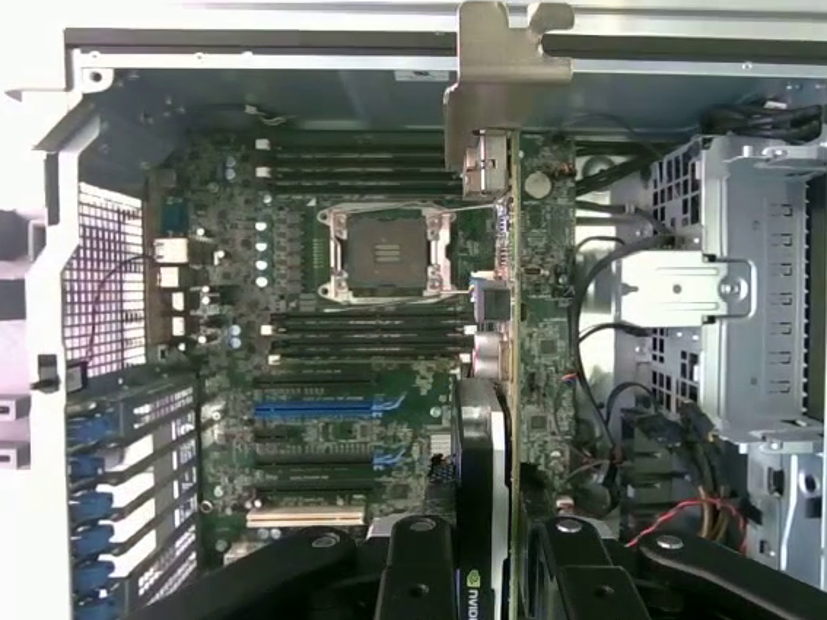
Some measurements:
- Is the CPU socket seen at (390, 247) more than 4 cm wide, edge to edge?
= yep
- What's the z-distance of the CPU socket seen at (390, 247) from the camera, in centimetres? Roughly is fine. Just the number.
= 43
